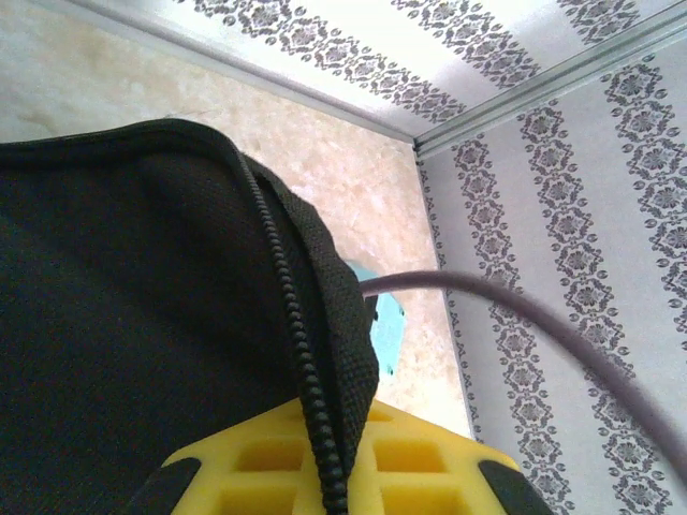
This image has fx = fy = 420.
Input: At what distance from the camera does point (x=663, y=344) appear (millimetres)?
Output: The range from the camera to point (x=663, y=344) is 600 mm.
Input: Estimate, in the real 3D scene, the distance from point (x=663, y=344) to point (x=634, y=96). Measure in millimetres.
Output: The Euclidean distance from point (x=663, y=344) to point (x=634, y=96) measures 370 mm.
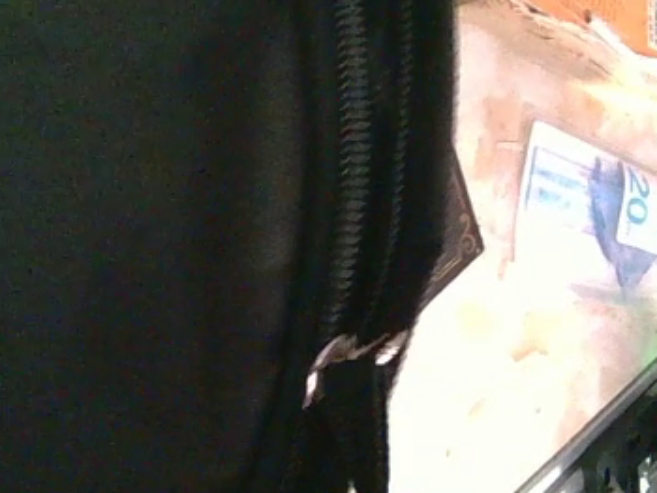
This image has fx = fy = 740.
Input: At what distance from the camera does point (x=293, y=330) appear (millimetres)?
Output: The range from the camera to point (x=293, y=330) is 121 mm.
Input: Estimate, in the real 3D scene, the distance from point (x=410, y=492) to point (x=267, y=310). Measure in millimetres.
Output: The Euclidean distance from point (x=410, y=492) to point (x=267, y=310) measures 222 mm.
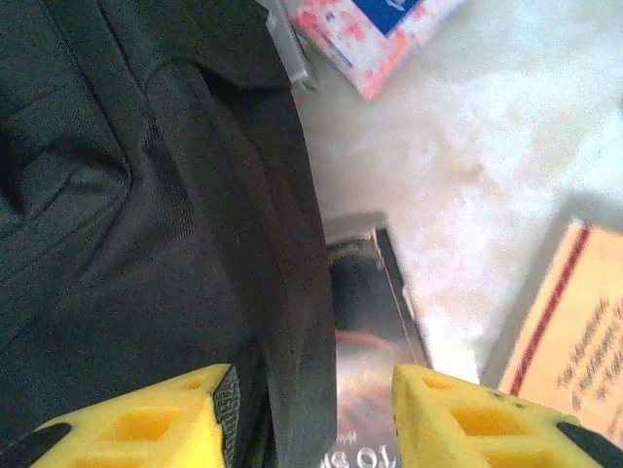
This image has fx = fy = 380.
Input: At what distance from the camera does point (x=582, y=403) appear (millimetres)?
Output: The range from the camera to point (x=582, y=403) is 182 mm.
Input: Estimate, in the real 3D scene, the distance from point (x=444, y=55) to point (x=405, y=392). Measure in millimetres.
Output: The Euclidean distance from point (x=444, y=55) to point (x=405, y=392) measures 176 mm.
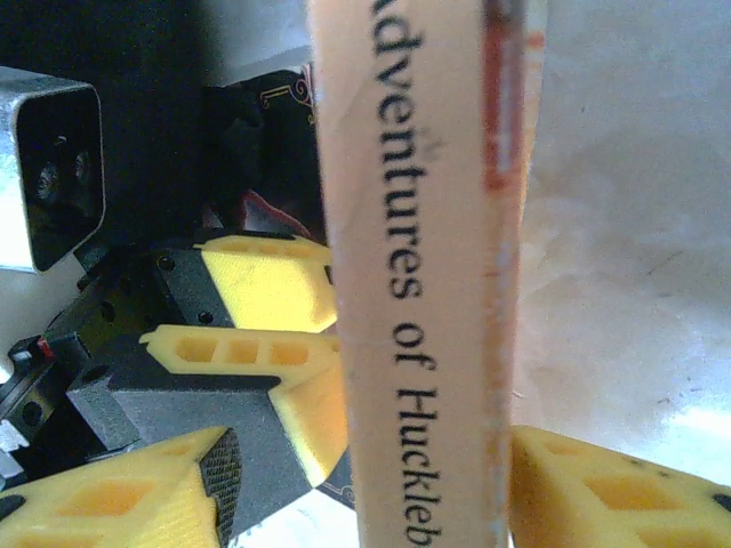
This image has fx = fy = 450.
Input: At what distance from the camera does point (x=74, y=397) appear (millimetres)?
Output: The range from the camera to point (x=74, y=397) is 103 mm.
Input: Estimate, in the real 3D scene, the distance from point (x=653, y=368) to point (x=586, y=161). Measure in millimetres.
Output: The Euclidean distance from point (x=653, y=368) to point (x=586, y=161) measures 60 mm.
